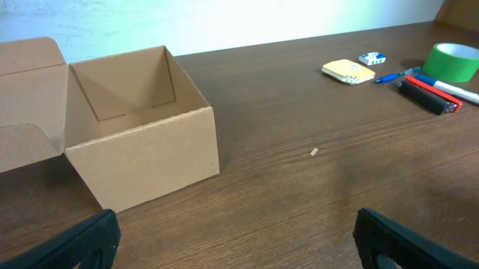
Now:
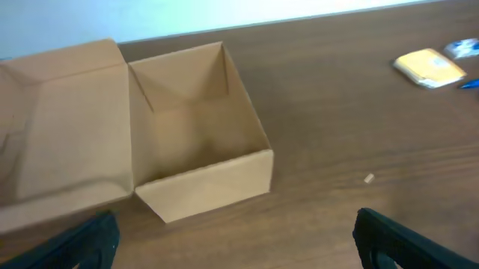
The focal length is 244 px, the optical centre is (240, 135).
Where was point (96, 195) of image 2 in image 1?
[17, 159]
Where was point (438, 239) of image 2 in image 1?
[382, 190]
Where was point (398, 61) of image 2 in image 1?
[324, 68]
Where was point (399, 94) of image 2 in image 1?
[329, 90]
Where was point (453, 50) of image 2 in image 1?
[363, 59]
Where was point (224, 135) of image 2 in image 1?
hidden
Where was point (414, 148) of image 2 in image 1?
[348, 125]
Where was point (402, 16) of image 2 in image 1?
[322, 42]
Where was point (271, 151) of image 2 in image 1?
[210, 109]
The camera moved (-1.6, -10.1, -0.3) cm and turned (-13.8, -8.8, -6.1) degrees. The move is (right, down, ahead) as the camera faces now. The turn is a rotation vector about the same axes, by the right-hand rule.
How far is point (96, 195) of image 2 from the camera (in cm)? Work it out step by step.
Match in image 1: (17, 159)
Lens distortion: small
Without the rotation = (17, 159) rotated by (13.8, 8.8, 6.1) degrees = (77, 81)
Shift in y = 81 - 195 = -114 px
Pixels from centre = 81 - 135 = -54 px
Depth = (focal length × move down - pixels from centre × move ahead) / shift = (244 × (-10.1) - (-54) × (-0.3)) / (-114) = (-2464.4 - 16.2) / (-114) = -2480.6 / (-114) = 21.8 cm
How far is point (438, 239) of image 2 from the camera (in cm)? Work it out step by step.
Match in image 1: (382, 190)
Lens distortion: small
Without the rotation = (382, 190) rotated by (13.8, 8.8, 6.1) degrees = (427, 151)
Shift in y = 151 - 239 = -88 px
Pixels from centre = 151 - 135 = 16 px
Depth = (focal length × move down - pixels from centre × move ahead) / shift = (244 × (-10.1) - 16 × (-0.3)) / (-88) = (-2464.4 - (-4.8)) / (-88) = -2459.6 / (-88) = 27.9 cm
